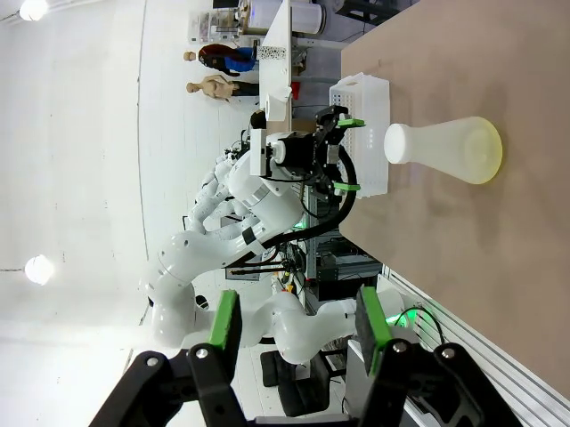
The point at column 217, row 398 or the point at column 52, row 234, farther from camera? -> point at column 52, row 234
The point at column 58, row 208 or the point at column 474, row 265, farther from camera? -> point at column 58, row 208
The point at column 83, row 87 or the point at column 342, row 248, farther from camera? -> point at column 83, row 87
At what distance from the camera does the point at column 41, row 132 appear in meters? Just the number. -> 3.51
